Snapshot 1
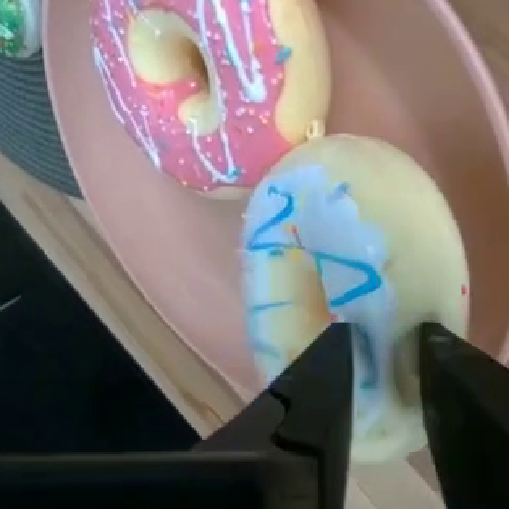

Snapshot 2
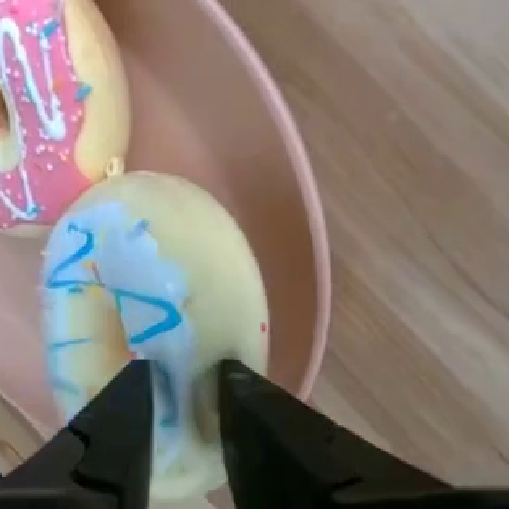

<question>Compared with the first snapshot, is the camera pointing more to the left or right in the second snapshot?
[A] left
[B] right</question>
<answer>B</answer>
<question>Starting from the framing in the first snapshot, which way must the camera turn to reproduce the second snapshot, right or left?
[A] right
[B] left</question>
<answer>A</answer>
